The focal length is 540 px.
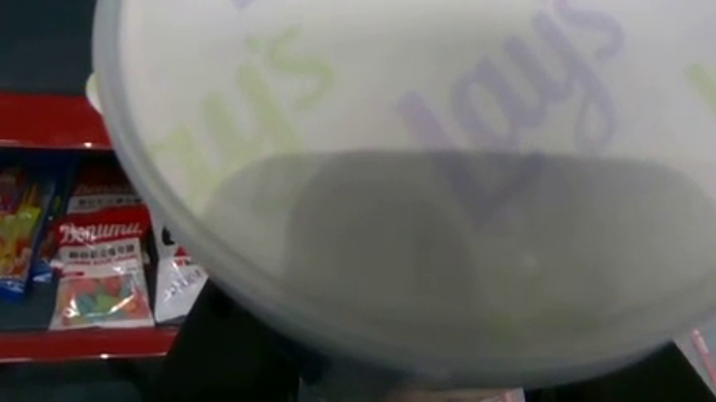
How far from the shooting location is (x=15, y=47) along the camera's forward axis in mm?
435

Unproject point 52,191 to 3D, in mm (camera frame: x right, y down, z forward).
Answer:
(-451, -13, 804)

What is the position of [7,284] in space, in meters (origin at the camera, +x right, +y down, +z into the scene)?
(-0.457, 0.109, 0.714)

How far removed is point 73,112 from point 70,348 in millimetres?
437

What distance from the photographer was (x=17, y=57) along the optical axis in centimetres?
42.6

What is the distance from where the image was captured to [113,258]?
751mm

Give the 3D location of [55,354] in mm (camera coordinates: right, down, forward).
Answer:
(-395, 200, 720)

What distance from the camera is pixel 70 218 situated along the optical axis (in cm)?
77.7

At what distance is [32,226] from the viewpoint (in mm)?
764

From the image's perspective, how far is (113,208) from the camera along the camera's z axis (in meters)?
0.797

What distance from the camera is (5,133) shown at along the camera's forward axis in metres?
0.411

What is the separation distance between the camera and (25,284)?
72.3 cm

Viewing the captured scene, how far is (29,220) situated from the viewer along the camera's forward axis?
2.521ft
